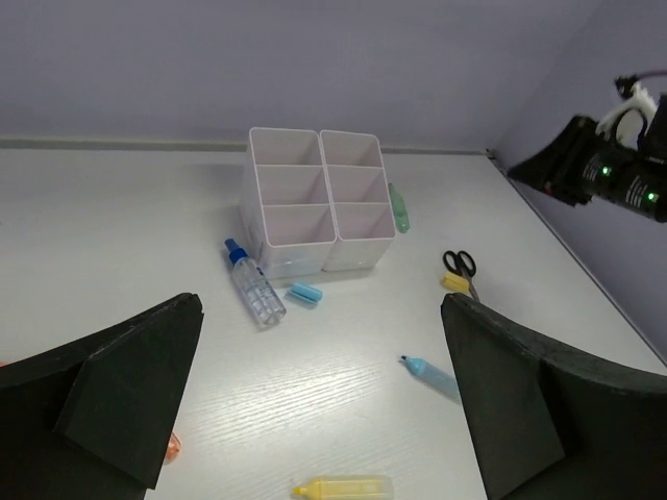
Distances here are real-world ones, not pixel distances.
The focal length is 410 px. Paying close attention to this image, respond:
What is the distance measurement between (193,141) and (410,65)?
0.41 m

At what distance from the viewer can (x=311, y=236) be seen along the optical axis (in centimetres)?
56.4

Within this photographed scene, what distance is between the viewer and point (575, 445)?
2.68 inches

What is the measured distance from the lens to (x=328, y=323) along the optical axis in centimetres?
52.3

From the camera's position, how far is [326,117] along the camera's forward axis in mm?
756

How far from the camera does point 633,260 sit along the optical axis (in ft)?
2.50

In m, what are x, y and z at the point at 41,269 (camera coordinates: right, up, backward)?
(-0.325, -0.015, -0.444)

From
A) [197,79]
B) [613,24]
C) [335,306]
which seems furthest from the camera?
[613,24]

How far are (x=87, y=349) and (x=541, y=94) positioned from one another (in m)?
1.02

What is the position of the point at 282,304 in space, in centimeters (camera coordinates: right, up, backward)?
(-6.4, -5.9, -49.2)

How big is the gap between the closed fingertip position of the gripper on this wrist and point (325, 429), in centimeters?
33.3

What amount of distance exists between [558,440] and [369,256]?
50.7 cm

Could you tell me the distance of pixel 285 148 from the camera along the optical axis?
21.80 inches

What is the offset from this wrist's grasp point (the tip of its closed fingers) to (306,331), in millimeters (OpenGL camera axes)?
(-31, -78, -355)

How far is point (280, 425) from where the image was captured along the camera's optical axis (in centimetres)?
42.4

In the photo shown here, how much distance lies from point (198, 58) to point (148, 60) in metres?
0.07

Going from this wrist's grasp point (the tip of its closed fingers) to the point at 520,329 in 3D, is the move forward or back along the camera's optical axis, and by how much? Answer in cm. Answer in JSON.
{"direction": "back", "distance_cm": 4.7}

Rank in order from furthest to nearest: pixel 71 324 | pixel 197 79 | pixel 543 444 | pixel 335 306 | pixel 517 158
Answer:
pixel 517 158 → pixel 197 79 → pixel 335 306 → pixel 71 324 → pixel 543 444

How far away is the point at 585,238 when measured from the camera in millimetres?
839

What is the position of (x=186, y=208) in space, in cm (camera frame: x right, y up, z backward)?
(-20.9, 6.5, -56.4)

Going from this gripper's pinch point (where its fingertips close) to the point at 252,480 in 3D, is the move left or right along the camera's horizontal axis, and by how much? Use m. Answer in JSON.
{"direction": "left", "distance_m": 0.073}

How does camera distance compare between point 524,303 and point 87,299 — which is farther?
point 524,303

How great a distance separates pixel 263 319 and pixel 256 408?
10.1cm

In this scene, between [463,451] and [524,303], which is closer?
[463,451]

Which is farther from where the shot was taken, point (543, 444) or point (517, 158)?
point (517, 158)

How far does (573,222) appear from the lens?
855mm

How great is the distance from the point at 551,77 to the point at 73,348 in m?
1.02
